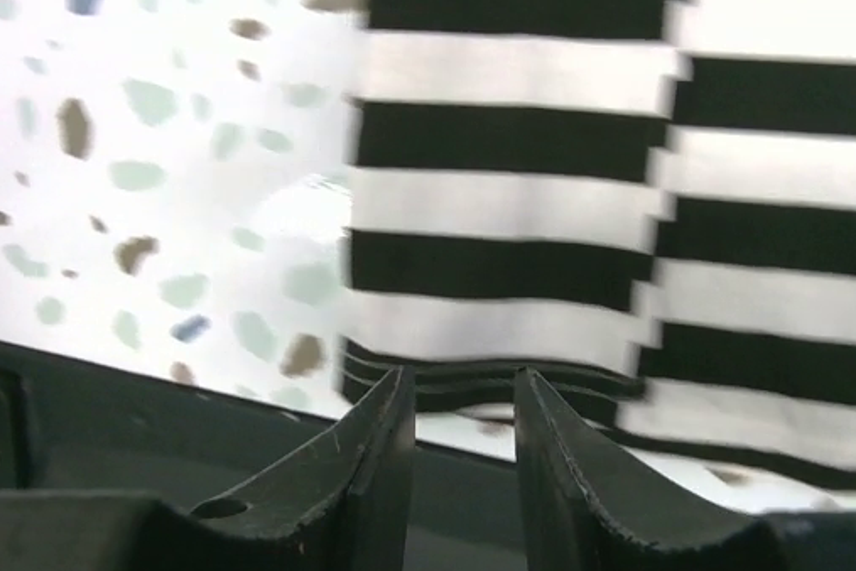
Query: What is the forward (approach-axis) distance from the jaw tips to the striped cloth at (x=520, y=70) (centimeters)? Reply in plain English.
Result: Roughly 10cm ahead of the tips.
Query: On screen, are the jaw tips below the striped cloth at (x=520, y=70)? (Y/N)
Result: Y.
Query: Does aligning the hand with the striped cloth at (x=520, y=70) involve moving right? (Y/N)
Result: Y
